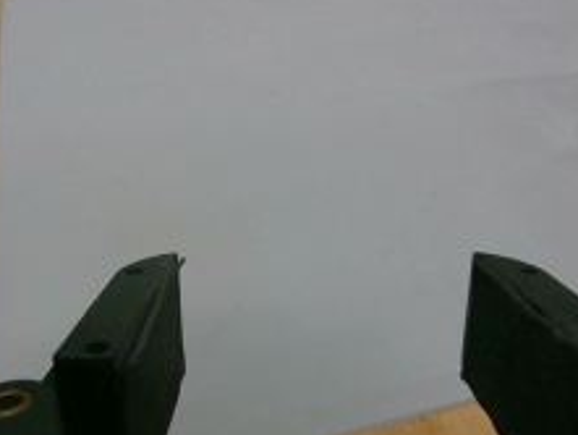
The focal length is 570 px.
Camera distance of the spot at (x=372, y=360)? 189 mm
What's the camera's distance to the spot at (x=221, y=336)? 190 mm
Quick one: depth of the spot at (x=553, y=289)? 91 mm
the spot at (x=56, y=279) or the spot at (x=45, y=108) nearer to camera The spot at (x=56, y=279)
Between the spot at (x=278, y=124) and the spot at (x=43, y=208), which is at greater depth? The spot at (x=278, y=124)
So how far is the spot at (x=372, y=360) from the spot at (x=278, y=124)? 140 mm
